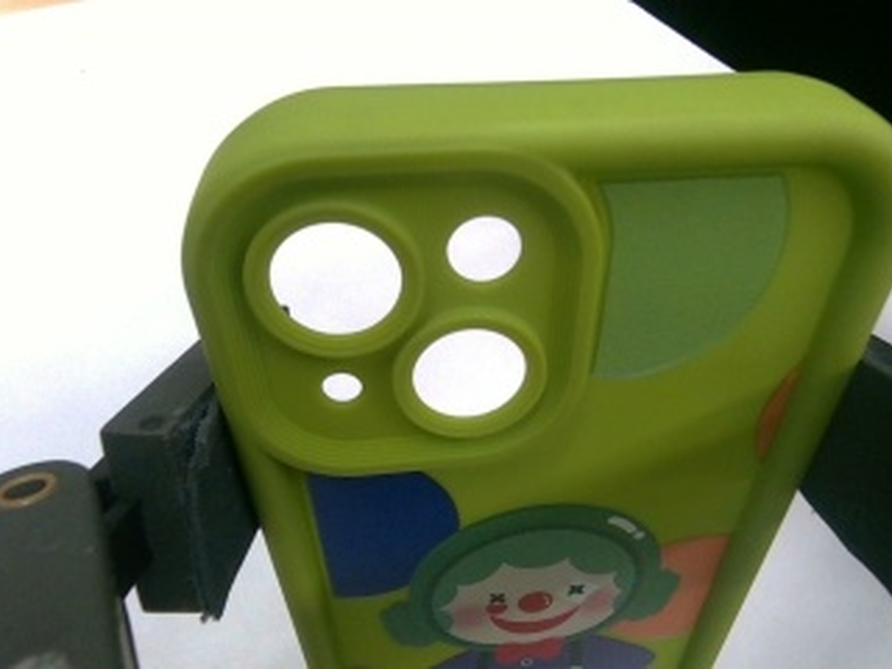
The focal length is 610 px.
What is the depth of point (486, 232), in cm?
28.0
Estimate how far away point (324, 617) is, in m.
0.09
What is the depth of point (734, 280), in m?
0.07
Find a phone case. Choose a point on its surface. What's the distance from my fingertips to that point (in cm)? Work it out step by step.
Where the fingertips would meet: pixel (520, 369), depth ≈ 11.2 cm
Phone case: pixel (536, 282), depth ≈ 6.4 cm
Forward = object depth - fingertip depth = 6.4 - 11.2 = -4.8 cm
Right of the fingertips ≈ -0.3 cm
Down from the fingertips ≈ -1.2 cm
Straight-line distance = √(forward² + right² + down²) = √((-4.8)² + (-0.3)² + (-1.2)²) = 5.0 cm
